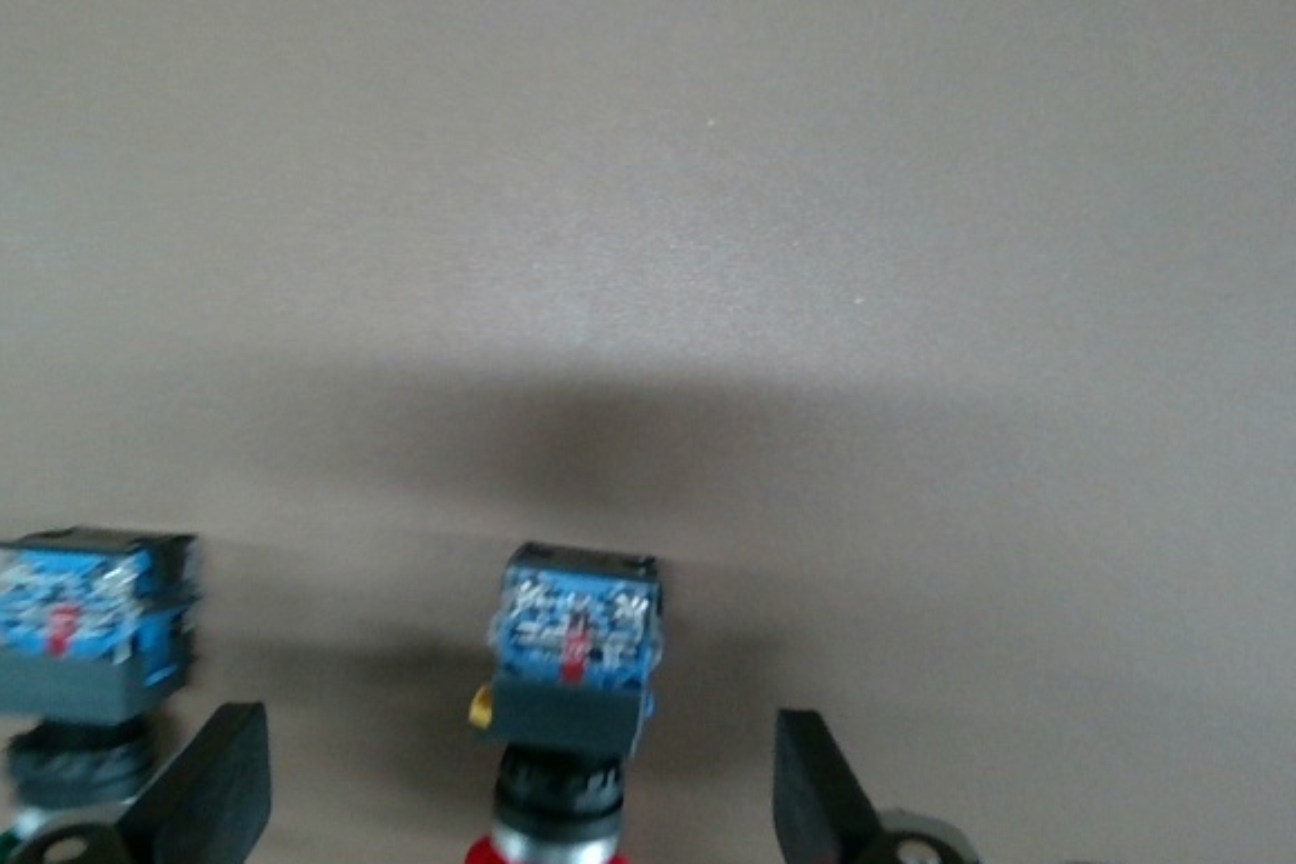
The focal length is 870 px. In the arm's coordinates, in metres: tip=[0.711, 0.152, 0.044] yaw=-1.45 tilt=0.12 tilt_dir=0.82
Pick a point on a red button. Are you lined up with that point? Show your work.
Red button: pixel (568, 717)
Going straight down, the gripper lands at: (543, 692)
Offset right in the picture ≈ 0.005 m
Offset up in the picture ≈ -0.006 m
Picture right, in the arm's axes = (cos(yaw), sin(yaw)) = (cos(-1.45), sin(-1.45)) = (0.121, -0.993)
Picture up, in the arm's axes = (-sin(yaw), cos(yaw)) = (0.993, 0.121)
Move = offset right × picture right + offset up × picture up = 0.005 × (0.121, -0.993) + (-0.006) × (0.993, 0.121) = (-0.005, -0.006) m
New position = tip + move = (0.711, 0.152) + (-0.005, -0.006) = (0.706, 0.146) m
Length of the move = √((-0.005)² + (-0.006)²) = 0.008 m
Lined up (within 0.02 m)? 0.008 < 0.02, so yes
